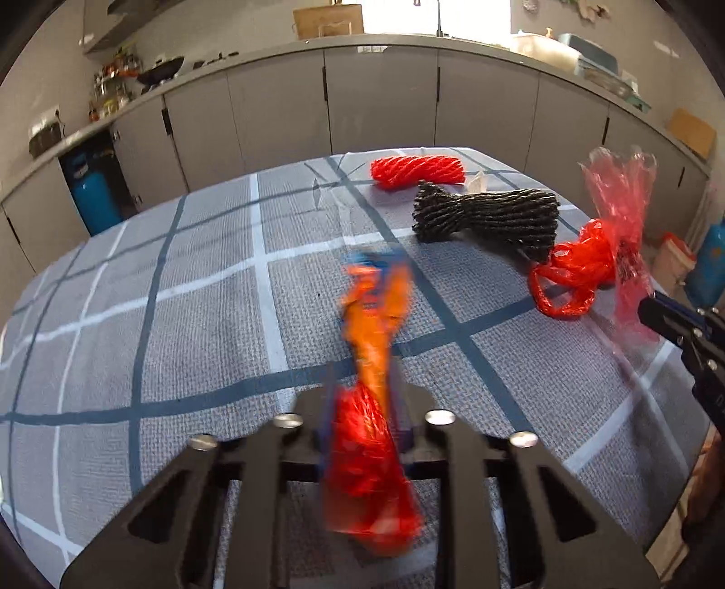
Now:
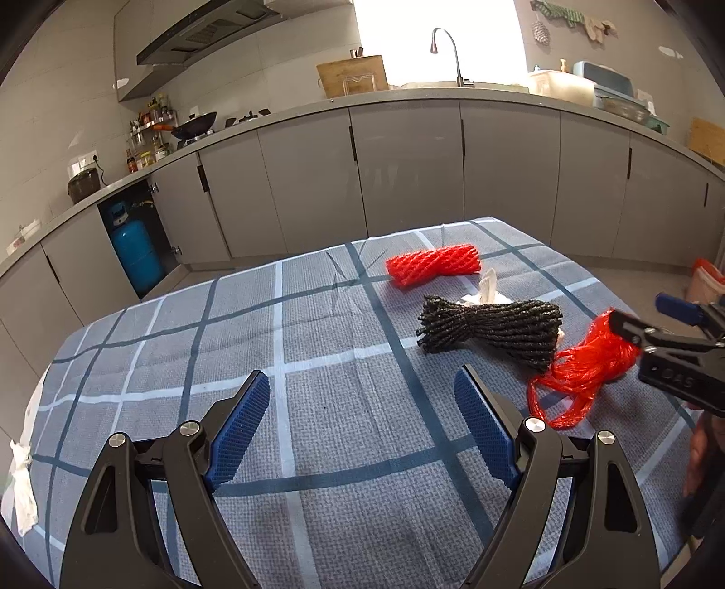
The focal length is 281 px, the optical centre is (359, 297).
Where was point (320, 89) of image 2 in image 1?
[294, 33]
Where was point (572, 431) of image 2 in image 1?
[576, 324]
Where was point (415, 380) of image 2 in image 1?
[413, 265]
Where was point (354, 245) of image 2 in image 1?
[332, 158]
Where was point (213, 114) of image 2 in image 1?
[181, 59]
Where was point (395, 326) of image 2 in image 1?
[385, 219]
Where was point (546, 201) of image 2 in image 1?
[517, 153]
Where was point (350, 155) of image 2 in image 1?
[321, 95]
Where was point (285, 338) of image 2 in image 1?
[265, 232]
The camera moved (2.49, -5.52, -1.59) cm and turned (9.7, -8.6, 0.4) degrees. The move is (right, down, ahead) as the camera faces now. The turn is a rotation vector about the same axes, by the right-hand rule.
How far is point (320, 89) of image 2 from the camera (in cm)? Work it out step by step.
Match in image 1: (294, 33)
Lens distortion: too large to triangulate
Depth by eye ≈ 130.0 cm
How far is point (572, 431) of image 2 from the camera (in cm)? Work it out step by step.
Match in image 1: (576, 324)
Lens distortion: too large to triangulate
Depth by eye ≈ 14.1 cm
